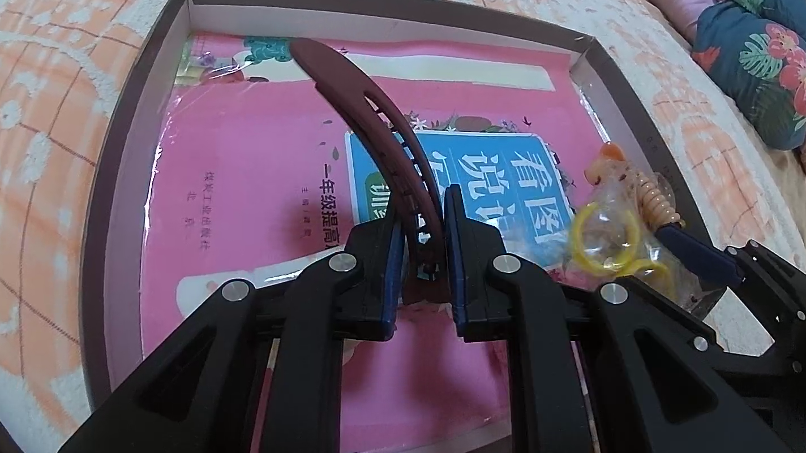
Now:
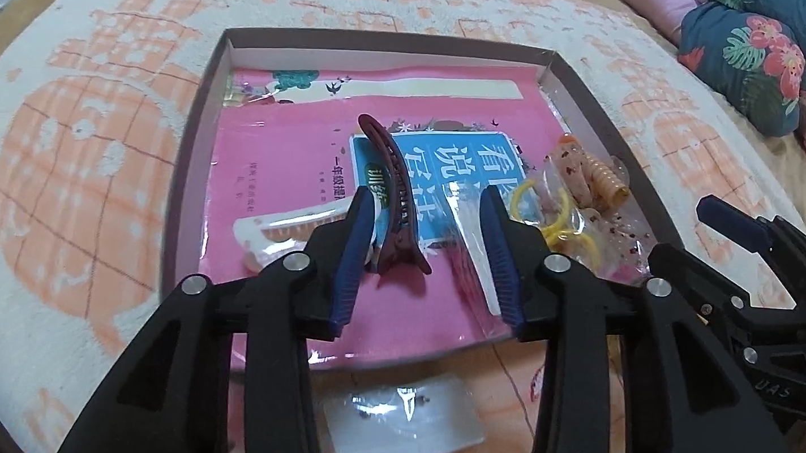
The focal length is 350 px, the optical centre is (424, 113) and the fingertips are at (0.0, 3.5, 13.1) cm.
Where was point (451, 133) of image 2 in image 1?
[477, 134]
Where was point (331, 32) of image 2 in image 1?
out of view
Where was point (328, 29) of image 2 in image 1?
out of view
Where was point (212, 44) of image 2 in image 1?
out of view
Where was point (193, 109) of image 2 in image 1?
[128, 86]
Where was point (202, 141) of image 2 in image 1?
[141, 135]
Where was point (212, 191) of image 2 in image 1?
[153, 215]
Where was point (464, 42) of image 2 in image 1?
[487, 13]
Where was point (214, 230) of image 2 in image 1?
[153, 275]
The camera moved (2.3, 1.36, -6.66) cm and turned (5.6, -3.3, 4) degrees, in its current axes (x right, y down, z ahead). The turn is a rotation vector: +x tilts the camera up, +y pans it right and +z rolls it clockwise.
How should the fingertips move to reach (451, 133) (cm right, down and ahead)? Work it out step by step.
Match in image 1: (477, 134)
Lens distortion: small
Corrected for the turn = (477, 134) rotated by (-5.6, 3.3, -4) degrees = (501, 164)
Shift in x = 501 - 451 = 50 px
Pixels from centre = 501 - 424 = 77 px
Depth = (focal length * move right - pixels from centre * move ahead) / shift = (350 * 2.3 - 77 * (-6.66)) / 50 = (805 - (-512.82)) / 50 = 1317.82 / 50 = 26.4 cm
Right of the camera = (x - centre x) * depth / focal length = (451 - 424) * 26.4 / 350 = 2.0 cm
Down from the camera = (y - centre y) * depth / focal length = (133 - 113) * 26.4 / 350 = 1.5 cm
From the fingertips = (right, down, depth) - fingertips = (2.0, 1.5, 26.4) - (0.0, 3.5, 13.1) = (2.0, -2.0, 13.3) cm
Between the fingers? no
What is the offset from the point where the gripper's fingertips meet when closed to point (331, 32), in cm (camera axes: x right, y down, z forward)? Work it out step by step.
Match in image 1: out of view, so can't triangulate
Estimated depth: about 26.1 cm
Right of the camera: about -7.3 cm
Down from the camera: about -6.3 cm
From the fingertips = (right, down, depth) - fingertips = (-7.3, -6.3, 26.1) - (0.0, 3.5, 13.1) = (-7.3, -9.8, 13.0) cm
Between the fingers? no
